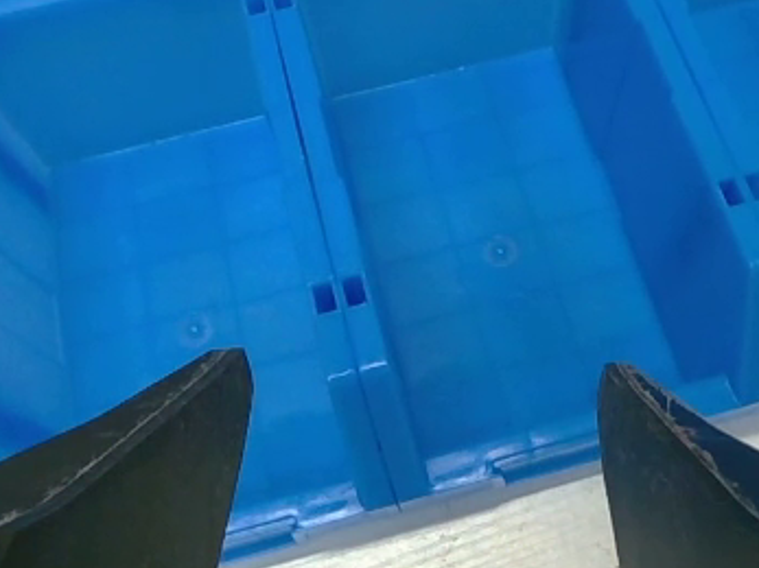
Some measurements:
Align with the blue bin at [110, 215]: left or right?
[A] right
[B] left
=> B
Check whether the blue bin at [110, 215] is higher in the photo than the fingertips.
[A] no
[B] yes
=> B
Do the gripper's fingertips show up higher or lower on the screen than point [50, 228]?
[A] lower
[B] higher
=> A
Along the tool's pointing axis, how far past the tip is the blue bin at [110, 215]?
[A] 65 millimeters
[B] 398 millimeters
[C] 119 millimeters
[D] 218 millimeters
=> D
